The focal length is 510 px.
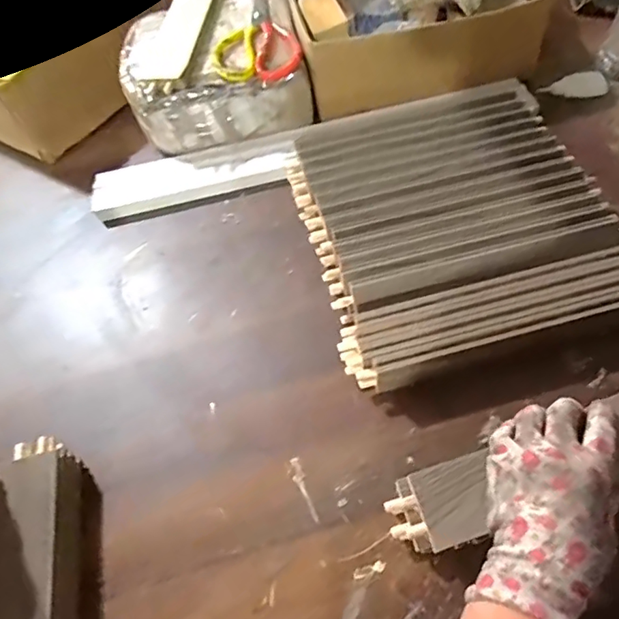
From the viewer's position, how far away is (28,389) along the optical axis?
1.794ft

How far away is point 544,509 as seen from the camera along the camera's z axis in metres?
0.330

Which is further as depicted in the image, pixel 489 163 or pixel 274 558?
pixel 489 163

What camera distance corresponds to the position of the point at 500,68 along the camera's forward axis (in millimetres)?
677

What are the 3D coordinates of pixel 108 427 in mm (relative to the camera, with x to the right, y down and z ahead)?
(-194, 113, 519)

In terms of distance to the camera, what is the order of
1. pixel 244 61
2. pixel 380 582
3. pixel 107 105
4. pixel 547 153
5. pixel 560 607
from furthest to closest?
pixel 107 105, pixel 244 61, pixel 547 153, pixel 380 582, pixel 560 607

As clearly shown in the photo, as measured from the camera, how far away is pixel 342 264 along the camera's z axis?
52.9 centimetres

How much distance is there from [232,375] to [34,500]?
19.7 cm

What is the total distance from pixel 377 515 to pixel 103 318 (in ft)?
1.152

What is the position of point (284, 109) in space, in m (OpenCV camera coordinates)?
(-0.031, -0.254, 0.639)

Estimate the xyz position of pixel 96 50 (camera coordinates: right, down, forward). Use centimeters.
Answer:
(-27.8, -33.9, 66.9)

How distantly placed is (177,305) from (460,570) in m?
0.383

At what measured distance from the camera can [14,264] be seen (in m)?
0.620

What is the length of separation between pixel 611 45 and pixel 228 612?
0.795 meters

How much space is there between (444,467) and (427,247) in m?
0.242

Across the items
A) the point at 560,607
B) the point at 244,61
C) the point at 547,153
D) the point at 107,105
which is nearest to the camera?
the point at 560,607

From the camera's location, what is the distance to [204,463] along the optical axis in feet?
1.627

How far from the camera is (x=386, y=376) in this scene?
480 millimetres

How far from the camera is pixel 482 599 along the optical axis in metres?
0.316

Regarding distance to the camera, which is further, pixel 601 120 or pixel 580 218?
pixel 601 120

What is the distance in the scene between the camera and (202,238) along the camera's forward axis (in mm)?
626

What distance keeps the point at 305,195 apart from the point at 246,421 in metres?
0.260

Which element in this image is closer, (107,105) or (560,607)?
(560,607)
